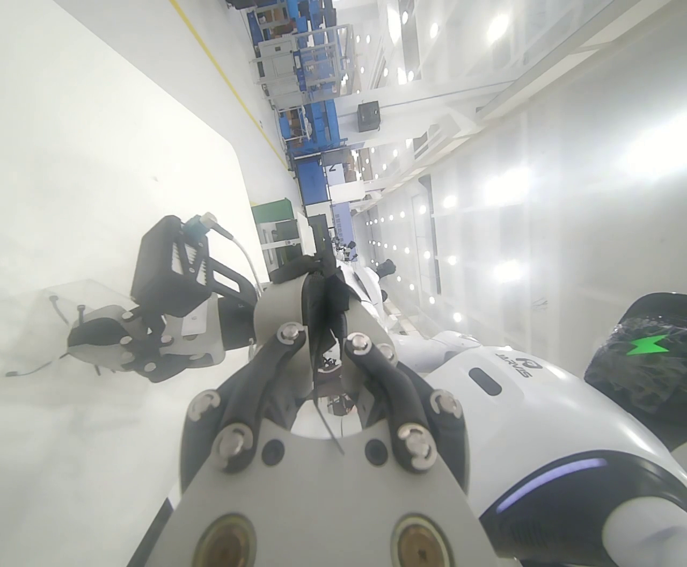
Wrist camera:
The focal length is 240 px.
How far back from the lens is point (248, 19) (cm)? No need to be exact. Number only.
373
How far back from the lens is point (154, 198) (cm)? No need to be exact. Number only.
38
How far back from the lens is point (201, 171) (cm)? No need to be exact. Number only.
54
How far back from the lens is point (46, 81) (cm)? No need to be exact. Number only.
26
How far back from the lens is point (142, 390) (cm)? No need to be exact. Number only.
30
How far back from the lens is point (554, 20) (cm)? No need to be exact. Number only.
321
